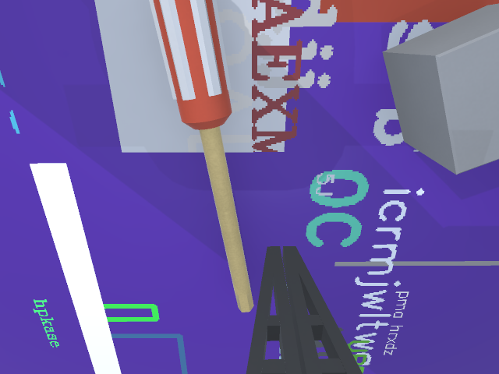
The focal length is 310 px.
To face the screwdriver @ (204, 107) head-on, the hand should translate 22 millimetres left and 38 millimetres up.
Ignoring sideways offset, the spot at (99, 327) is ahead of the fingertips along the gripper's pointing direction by 34 millimetres.
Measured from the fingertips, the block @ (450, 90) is 60 millimetres away.
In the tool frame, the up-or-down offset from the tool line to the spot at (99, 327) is 70 millimetres down.
